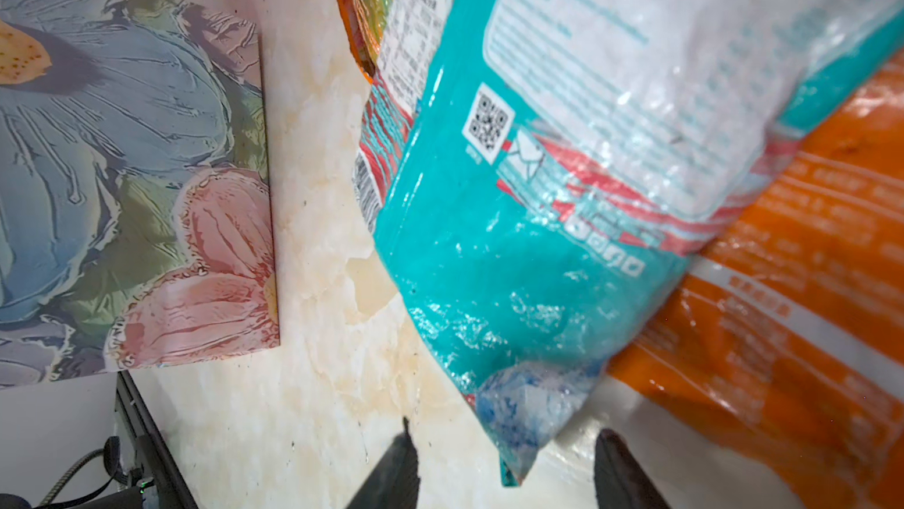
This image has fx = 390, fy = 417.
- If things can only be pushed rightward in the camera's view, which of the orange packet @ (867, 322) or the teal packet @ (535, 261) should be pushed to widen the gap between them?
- the orange packet
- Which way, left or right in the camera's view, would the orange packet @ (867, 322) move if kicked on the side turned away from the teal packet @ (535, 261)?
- left
